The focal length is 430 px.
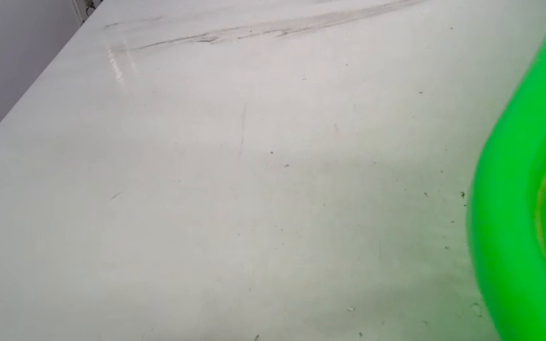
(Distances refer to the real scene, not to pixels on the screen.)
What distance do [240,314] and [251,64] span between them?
0.632 ft

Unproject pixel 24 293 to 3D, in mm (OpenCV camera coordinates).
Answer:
(-124, 58, 219)

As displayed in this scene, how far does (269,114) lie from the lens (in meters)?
0.290

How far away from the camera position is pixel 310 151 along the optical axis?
0.262 m

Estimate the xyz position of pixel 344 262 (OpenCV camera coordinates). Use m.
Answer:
(0.034, 0.041, 0.207)

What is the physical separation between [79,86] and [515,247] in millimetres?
326

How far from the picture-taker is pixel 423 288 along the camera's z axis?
19.4cm

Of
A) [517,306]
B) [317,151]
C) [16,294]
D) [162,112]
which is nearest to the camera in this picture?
[517,306]

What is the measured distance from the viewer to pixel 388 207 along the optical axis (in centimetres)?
22.6

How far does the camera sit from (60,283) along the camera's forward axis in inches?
8.67

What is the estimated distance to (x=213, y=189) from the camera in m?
0.250

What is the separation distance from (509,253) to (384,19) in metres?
0.293

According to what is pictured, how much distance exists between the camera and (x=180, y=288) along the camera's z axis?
0.209 metres

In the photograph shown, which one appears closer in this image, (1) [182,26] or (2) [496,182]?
(2) [496,182]

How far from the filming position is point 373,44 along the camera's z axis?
0.329 m

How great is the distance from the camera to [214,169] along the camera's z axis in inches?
10.27

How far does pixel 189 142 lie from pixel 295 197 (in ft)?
0.276

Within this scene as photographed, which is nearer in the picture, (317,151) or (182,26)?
(317,151)

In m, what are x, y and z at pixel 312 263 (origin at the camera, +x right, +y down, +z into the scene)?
(0.019, 0.042, 0.209)

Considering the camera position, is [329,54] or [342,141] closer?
[342,141]

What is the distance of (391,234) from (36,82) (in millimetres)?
297

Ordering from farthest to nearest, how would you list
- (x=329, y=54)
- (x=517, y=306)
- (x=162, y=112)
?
1. (x=329, y=54)
2. (x=162, y=112)
3. (x=517, y=306)

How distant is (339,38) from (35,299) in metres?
0.263
